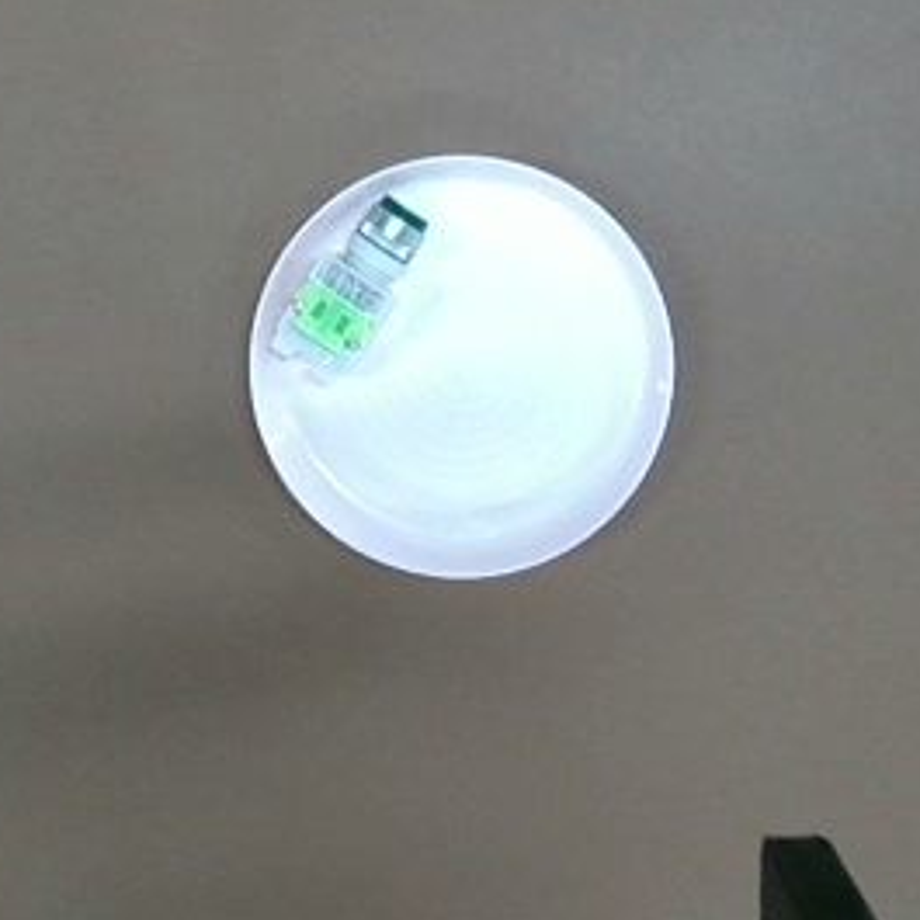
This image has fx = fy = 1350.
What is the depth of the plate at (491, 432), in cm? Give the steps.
Actual span ≈ 18.5 cm
Opposite edges: (461, 157), (461, 578)
Span in pixels = 578 - 157 = 421 px
Distance from the camera = focal length * actual span / span in pixels = 1350 * 18.5 / 421 = 59.3 cm
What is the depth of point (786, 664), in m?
0.609
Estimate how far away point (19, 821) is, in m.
0.632
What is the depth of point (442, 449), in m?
0.602
